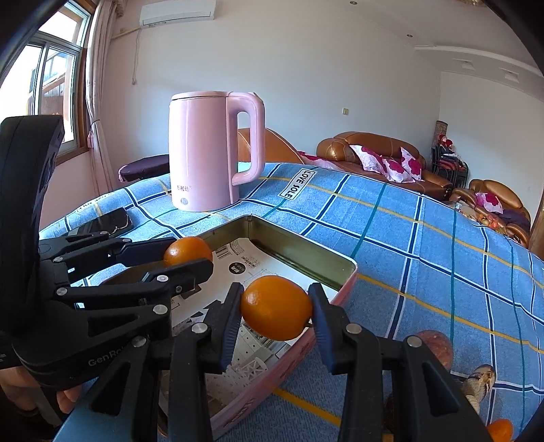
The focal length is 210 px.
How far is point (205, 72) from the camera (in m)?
1.563
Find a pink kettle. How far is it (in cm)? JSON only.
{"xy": [206, 178], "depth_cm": 33.5}
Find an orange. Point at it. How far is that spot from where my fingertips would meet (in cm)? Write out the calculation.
Where the fingertips would meet: pixel (276, 291), depth ≈ 12.9 cm
Orange: pixel (274, 306), depth ≈ 9.6 cm
Ahead = object depth − fingertip depth = 9.6 − 12.9 = -3.3 cm
Right of the fingertips ≈ -0.1 cm
Down from the fingertips ≈ -0.2 cm
Total distance = √(ahead² + right² + down²) = √((-3.3)² + (-0.1)² + (-0.2)²) = 3.3 cm
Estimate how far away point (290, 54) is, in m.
1.699
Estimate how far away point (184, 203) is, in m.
0.350
